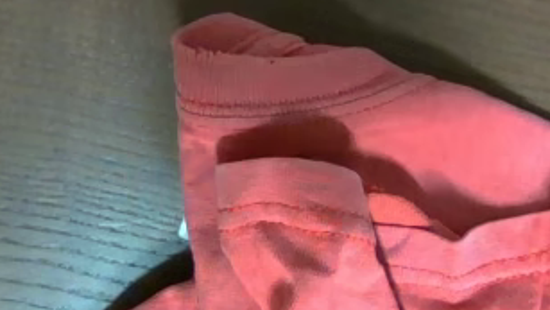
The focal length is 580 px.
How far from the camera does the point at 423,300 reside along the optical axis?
0.20 meters

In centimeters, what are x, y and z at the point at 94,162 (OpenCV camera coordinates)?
(-6.0, 0.3, 19.1)

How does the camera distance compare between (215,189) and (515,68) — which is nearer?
(215,189)

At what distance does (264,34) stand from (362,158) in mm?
52

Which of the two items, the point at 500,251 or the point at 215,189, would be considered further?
the point at 500,251

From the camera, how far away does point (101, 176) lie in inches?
7.54

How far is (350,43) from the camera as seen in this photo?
196 millimetres

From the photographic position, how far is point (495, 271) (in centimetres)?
20.1

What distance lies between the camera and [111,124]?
19.0 centimetres

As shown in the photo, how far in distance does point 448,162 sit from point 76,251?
130mm

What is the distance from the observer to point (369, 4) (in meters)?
0.20

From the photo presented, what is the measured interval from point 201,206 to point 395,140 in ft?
0.22

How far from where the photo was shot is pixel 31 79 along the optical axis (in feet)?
0.61

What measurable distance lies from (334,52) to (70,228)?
0.10 metres

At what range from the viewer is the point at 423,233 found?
19.7 cm

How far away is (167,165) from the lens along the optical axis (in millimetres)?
193

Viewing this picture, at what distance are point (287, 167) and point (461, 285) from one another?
0.07 metres

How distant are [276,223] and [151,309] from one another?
0.167ft

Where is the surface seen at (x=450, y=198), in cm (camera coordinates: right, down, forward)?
(6.0, 1.5, 20.2)

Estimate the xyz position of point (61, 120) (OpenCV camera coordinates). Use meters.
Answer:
(-0.070, -0.011, 0.188)
